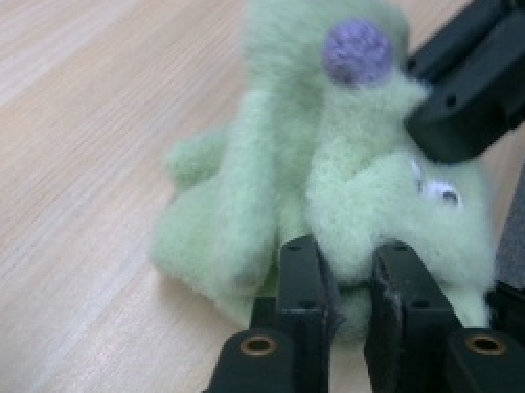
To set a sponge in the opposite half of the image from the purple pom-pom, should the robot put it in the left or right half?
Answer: Left
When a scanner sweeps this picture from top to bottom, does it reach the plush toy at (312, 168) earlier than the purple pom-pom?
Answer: No
